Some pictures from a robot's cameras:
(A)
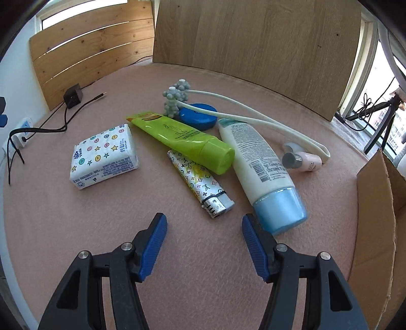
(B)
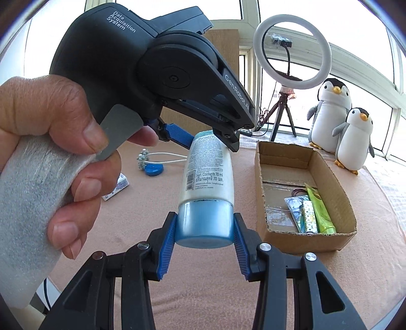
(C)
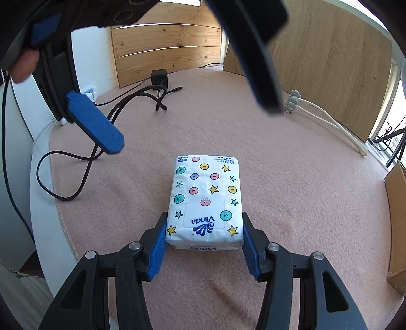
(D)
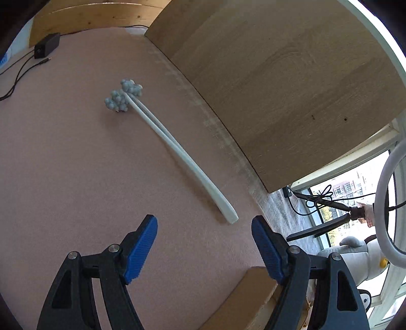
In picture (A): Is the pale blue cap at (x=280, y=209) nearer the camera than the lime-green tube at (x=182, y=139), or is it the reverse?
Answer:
the pale blue cap
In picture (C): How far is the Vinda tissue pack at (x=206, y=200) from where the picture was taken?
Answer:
10.8 cm
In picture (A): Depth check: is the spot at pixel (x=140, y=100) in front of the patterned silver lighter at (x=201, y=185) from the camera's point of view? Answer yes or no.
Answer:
no
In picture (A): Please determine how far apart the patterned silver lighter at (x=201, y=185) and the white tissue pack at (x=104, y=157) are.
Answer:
9.4 cm
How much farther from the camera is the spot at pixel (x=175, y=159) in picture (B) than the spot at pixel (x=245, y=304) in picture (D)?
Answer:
30.3 cm
